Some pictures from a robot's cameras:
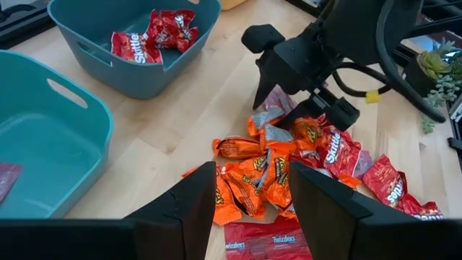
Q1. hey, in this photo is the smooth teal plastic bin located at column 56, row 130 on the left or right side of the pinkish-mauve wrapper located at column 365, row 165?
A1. Left

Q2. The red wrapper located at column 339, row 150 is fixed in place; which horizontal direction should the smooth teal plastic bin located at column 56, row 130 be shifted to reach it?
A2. Right

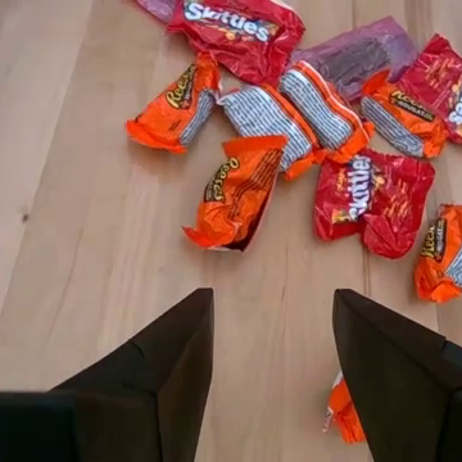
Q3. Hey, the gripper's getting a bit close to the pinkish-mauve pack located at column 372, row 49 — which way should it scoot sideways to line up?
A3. Right

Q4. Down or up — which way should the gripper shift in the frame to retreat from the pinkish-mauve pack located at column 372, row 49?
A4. Down

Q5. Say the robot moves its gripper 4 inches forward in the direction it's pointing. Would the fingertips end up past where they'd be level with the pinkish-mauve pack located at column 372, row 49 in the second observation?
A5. No

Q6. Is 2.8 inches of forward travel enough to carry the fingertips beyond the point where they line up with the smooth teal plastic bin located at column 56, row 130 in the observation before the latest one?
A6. No

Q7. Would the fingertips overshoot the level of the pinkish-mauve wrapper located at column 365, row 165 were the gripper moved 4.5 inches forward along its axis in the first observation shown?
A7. No

